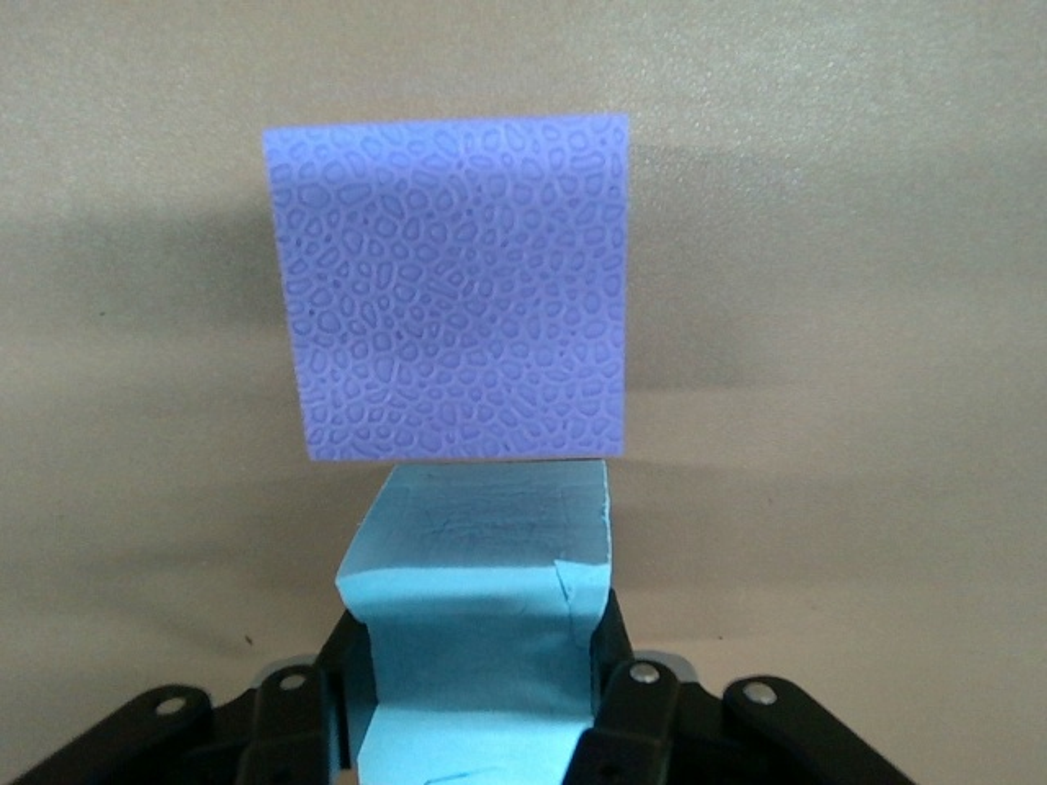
Query: Could a parallel gripper set to 0.04 metres close around the purple block at <452, 252>? Yes or no?
Result: no
Query: Depth to the purple block at <452, 252>, please.
Result: approx. 0.11 metres
Query: What's the camera depth reading for the light blue block at <475, 573>?
Result: approx. 0.13 metres
